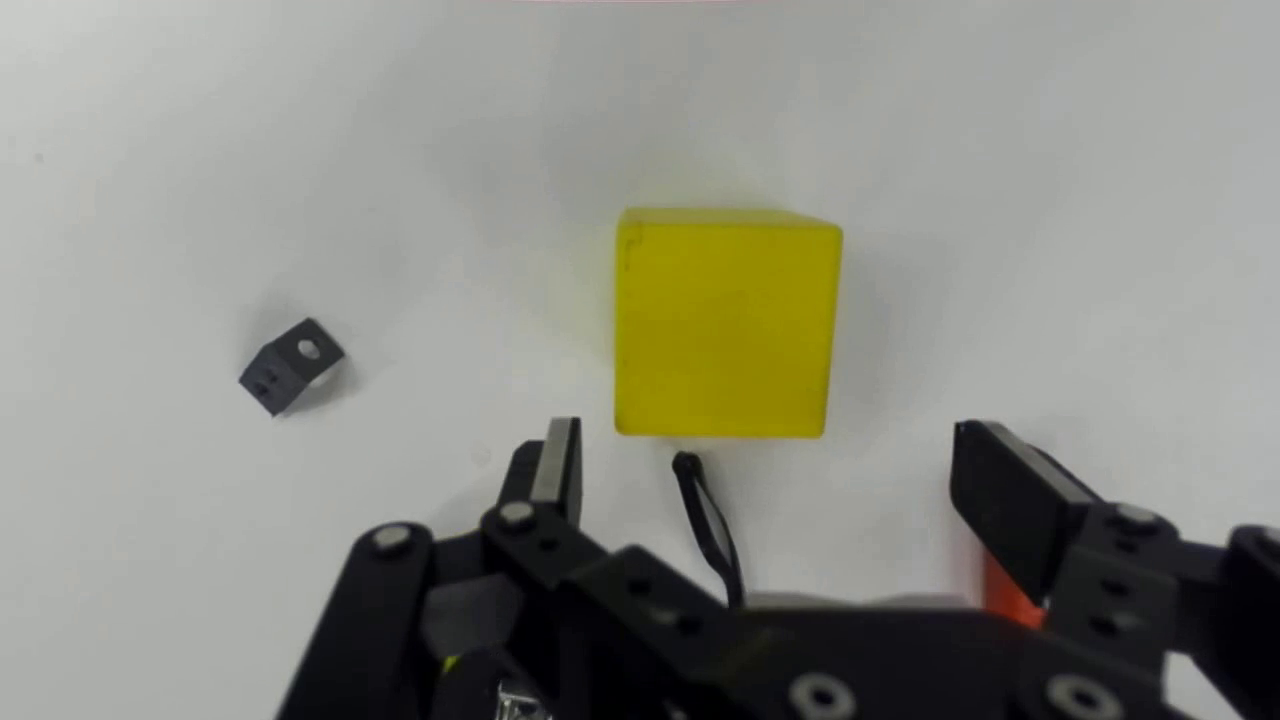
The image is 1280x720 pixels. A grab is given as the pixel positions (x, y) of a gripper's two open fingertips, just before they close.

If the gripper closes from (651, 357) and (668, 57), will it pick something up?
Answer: No

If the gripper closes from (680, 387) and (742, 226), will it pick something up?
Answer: No

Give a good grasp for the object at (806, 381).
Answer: [[576, 303], [846, 315]]

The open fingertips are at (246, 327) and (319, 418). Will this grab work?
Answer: Yes

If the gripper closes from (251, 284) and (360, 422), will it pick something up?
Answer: Yes

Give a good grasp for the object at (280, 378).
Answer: [[241, 319], [335, 416]]

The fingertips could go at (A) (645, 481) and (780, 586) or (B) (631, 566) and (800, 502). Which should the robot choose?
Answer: B

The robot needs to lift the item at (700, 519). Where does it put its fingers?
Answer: [[661, 538], [755, 503]]

